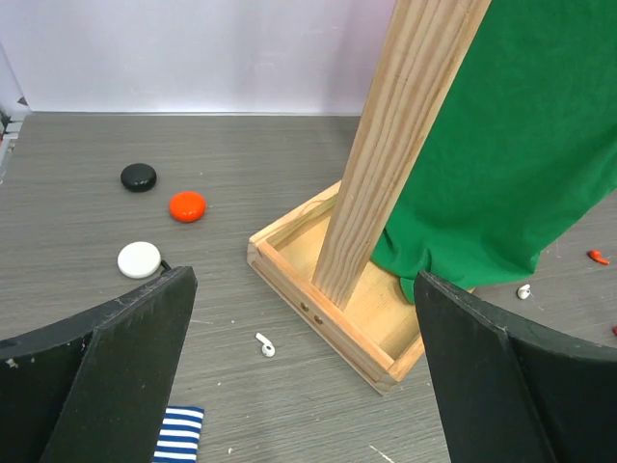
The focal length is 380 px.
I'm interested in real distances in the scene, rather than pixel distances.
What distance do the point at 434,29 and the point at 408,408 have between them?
0.373 meters

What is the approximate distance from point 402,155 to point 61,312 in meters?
0.401

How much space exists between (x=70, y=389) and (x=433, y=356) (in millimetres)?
104

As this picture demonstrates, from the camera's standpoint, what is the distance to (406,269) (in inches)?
19.90

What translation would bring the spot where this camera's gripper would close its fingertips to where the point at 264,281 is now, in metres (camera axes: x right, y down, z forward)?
(-0.054, 0.045, 0.337)

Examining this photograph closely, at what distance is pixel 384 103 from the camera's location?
25.0cm

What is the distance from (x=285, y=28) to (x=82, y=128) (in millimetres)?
372

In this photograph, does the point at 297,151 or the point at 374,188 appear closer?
the point at 374,188

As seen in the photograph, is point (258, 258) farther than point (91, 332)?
Yes

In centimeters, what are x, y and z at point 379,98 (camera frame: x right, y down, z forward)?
(4.7, -8.9, 25.1)

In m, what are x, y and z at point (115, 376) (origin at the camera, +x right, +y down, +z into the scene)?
(-0.046, 0.034, 0.088)

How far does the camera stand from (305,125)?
71.0cm

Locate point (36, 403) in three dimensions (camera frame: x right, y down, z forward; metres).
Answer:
(-0.046, 0.029, 0.063)

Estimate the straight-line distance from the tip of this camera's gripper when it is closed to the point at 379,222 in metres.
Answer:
0.175

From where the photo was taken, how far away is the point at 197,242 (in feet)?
1.660

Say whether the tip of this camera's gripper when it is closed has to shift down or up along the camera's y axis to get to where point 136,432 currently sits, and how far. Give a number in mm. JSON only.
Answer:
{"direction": "down", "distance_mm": 36}

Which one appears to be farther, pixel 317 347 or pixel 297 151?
pixel 297 151

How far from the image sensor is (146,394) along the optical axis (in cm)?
10.5

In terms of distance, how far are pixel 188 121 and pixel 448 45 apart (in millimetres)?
548

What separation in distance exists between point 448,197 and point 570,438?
18.33 inches

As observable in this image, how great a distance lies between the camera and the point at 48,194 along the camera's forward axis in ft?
1.687

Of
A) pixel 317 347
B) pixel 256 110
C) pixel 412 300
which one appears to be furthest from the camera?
pixel 256 110

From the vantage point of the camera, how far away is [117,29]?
57.4 centimetres

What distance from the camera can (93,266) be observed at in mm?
458

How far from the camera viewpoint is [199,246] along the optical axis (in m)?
0.503

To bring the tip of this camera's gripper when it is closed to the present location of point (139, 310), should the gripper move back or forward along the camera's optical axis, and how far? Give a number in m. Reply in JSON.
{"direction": "back", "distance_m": 0.049}

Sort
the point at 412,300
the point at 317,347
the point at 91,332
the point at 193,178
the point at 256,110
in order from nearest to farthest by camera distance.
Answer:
the point at 91,332
the point at 317,347
the point at 412,300
the point at 193,178
the point at 256,110
